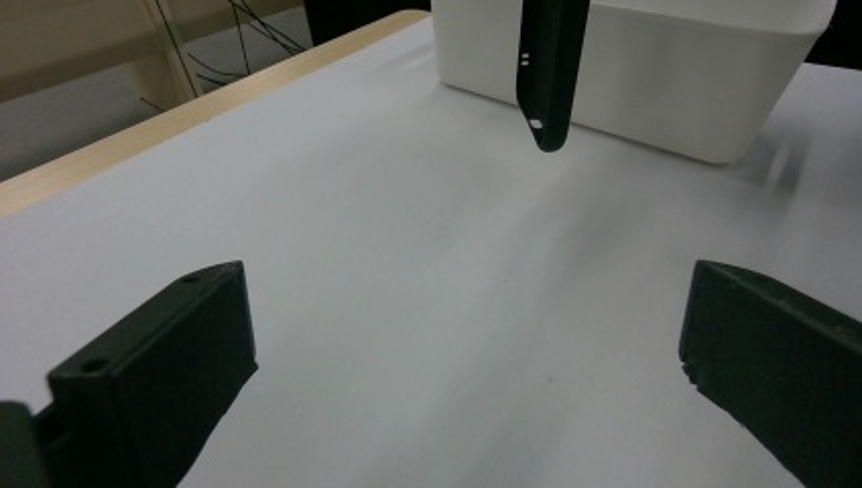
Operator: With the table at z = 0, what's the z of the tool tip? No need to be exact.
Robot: The tips are 4 in up.
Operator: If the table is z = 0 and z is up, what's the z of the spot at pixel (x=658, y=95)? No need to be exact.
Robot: Its height is 2 in.
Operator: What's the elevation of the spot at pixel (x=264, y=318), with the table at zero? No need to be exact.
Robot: It's 0 in up.
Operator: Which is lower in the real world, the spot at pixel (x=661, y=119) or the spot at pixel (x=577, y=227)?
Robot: The spot at pixel (x=577, y=227) is lower.
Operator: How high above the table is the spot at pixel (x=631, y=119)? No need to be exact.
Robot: It's 1 in up.
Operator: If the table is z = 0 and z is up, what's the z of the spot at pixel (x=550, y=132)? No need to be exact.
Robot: It's 3 in up.
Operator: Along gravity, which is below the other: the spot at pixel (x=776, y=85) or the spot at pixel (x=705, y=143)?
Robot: It's the spot at pixel (x=705, y=143).
